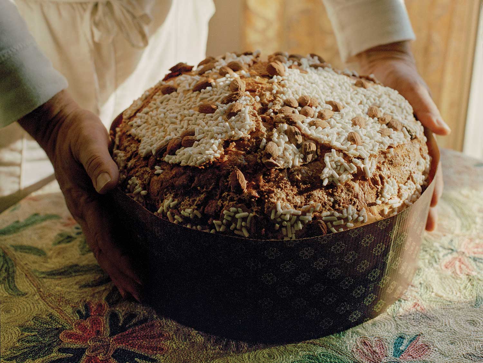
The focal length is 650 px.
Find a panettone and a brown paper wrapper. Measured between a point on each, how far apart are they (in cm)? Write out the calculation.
Panettone: pixel (272, 146), depth ~ 51.5 cm
Brown paper wrapper: pixel (273, 273), depth ~ 48.8 cm
Gap across the image ~ 9.6 cm
Depth gap = 51.5 - 48.8 = 2.7 cm
Distance = sqrt(gap across the image**2 + depth gap**2) = sqrt(9.6**2 + 2.7**2) = 10.0 cm
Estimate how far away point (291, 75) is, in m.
0.587
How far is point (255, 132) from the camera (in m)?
0.533
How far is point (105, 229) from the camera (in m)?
0.560
